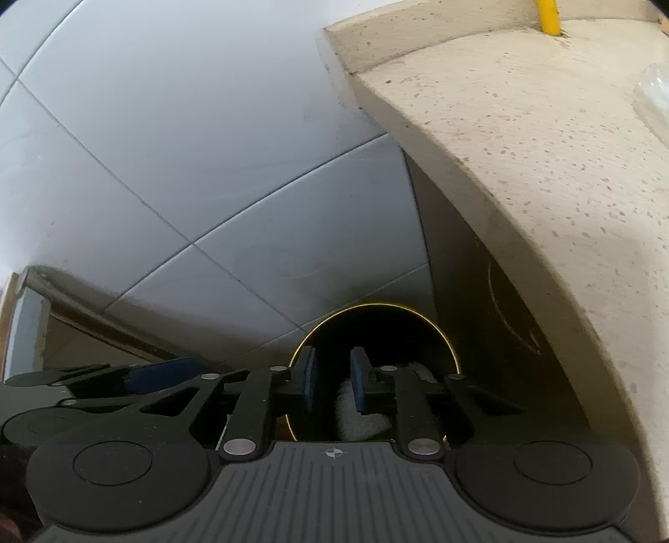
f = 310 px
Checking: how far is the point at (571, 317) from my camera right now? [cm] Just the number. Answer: 8.2
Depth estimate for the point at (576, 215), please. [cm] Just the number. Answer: 9.0
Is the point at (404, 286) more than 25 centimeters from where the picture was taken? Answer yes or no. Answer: yes
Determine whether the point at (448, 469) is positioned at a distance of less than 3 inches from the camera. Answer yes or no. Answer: yes
